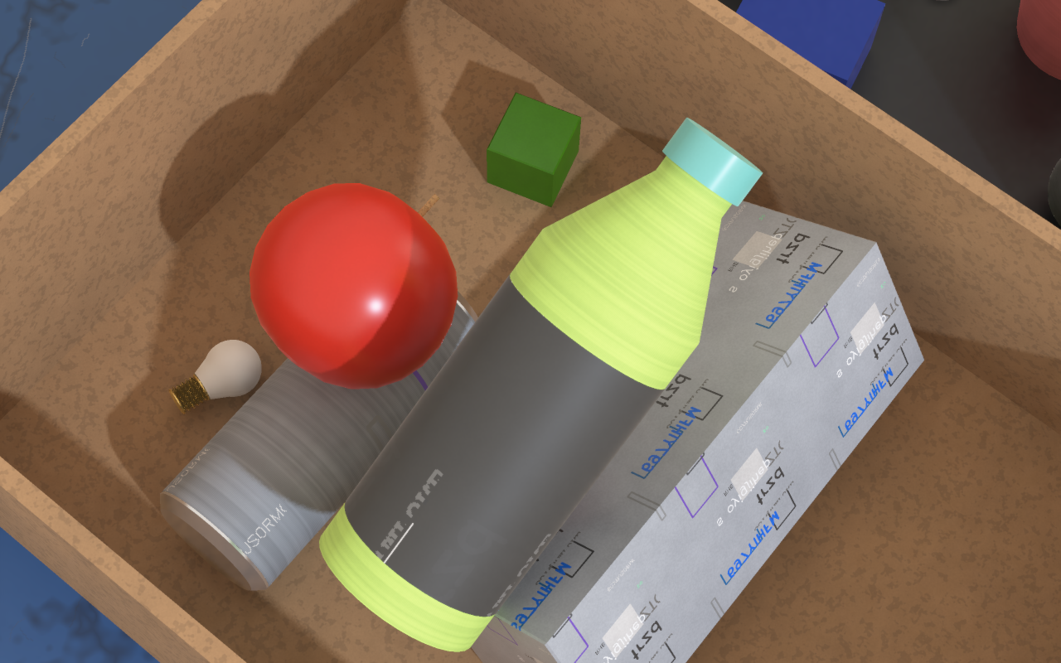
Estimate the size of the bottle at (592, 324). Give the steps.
Actual size: about 18.5 cm
Endpoints: (377, 615), (726, 144)
Apparent size = sqrt((726 - 377)^2 + (615 - 144)^2) = 586 px
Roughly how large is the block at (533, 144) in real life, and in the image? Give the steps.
Actual size: about 4.0 cm
Endpoints: (515, 193), (549, 105)
Apparent size = sqrt((549 - 515)^2 + (193 - 105)^2) = 94 px
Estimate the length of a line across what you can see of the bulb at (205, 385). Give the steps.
Actual size: about 3.7 cm
Endpoints: (176, 405), (256, 352)
Apparent size = sqrt((256 - 176)^2 + (405 - 352)^2) = 96 px
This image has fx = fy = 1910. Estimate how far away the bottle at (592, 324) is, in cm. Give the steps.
Depth = focal length * actual size / apparent size = 1910 * 18.5 / 586 = 60.3 cm
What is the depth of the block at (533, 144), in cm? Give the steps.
Depth = focal length * actual size / apparent size = 1910 * 4.0 / 94 = 81.3 cm
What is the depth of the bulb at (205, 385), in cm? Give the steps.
Depth = focal length * actual size / apparent size = 1910 * 3.7 / 96 = 73.6 cm
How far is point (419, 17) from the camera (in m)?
0.837
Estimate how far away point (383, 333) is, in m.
0.654
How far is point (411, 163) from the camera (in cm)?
80.8
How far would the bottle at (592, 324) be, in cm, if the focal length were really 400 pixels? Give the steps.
Depth = focal length * actual size / apparent size = 400 * 18.5 / 586 = 12.6 cm
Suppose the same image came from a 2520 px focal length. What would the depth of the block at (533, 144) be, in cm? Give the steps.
Depth = focal length * actual size / apparent size = 2520 * 4.0 / 94 = 107.2 cm
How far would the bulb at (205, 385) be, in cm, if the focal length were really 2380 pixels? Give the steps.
Depth = focal length * actual size / apparent size = 2380 * 3.7 / 96 = 91.7 cm
